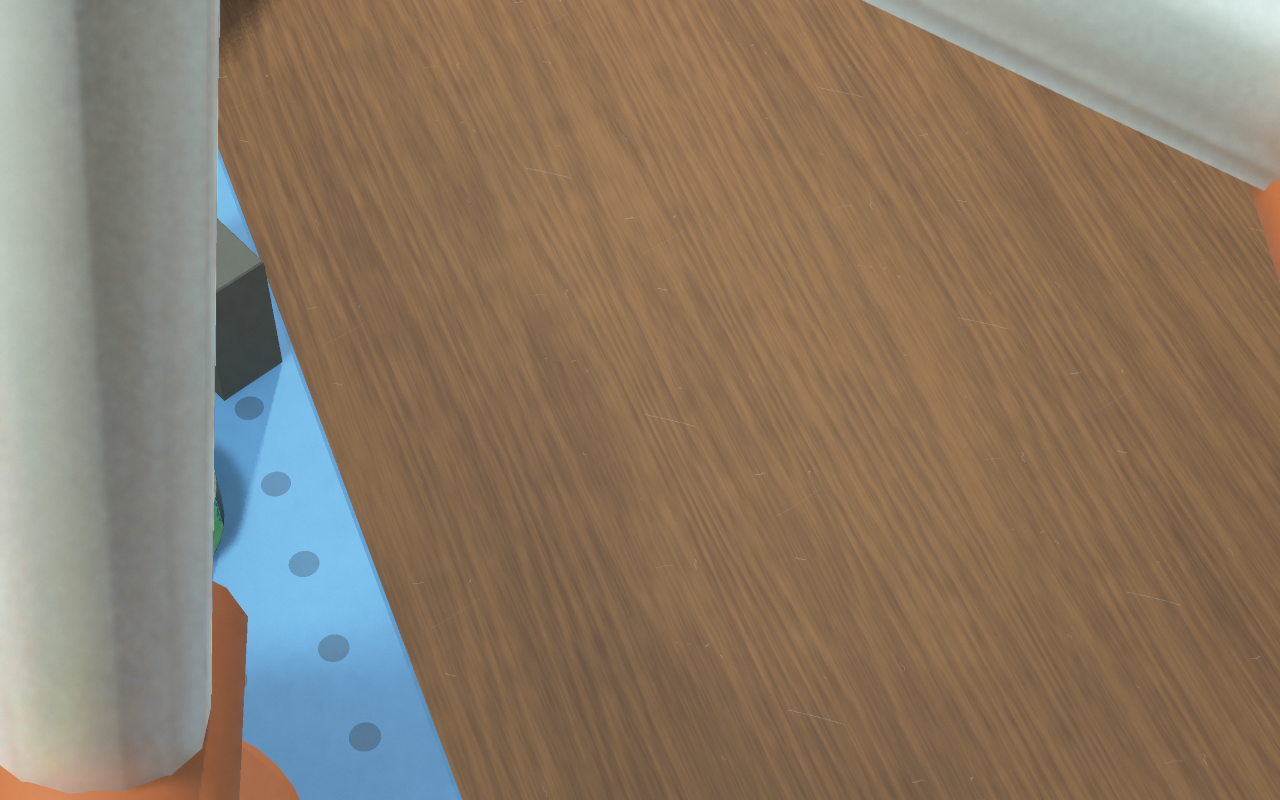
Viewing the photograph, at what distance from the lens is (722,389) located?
1754 mm

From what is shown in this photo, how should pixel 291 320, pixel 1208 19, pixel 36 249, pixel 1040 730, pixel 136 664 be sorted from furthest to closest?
pixel 291 320 > pixel 1040 730 > pixel 136 664 > pixel 36 249 > pixel 1208 19

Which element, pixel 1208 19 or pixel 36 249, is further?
pixel 36 249

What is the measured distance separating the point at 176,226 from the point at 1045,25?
20.4cm

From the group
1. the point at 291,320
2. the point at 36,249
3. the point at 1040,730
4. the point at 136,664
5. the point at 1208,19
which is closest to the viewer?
the point at 1208,19

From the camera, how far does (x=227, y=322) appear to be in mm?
953

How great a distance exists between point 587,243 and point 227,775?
115.6 centimetres

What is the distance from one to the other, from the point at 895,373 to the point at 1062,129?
1.101 ft

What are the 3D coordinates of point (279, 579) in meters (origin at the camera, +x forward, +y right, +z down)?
(0.936, -0.162, 0.080)

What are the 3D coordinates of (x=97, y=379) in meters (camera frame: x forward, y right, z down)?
(0.502, -0.130, -0.005)

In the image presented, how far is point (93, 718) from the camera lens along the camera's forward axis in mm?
640

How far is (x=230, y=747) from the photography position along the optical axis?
0.73 meters

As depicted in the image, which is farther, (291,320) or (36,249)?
(291,320)

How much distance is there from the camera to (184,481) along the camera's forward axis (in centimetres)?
56.8

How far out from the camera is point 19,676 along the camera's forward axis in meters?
0.62

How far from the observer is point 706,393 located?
1.75 meters

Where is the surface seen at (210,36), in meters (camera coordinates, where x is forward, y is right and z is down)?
(0.453, -0.093, -0.079)

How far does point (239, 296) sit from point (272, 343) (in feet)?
0.15

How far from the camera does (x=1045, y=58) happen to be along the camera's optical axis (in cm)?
40.4

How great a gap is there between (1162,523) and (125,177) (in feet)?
4.44

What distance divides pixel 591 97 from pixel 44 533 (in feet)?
4.71

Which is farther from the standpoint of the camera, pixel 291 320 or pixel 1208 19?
pixel 291 320

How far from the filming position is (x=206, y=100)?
0.46m
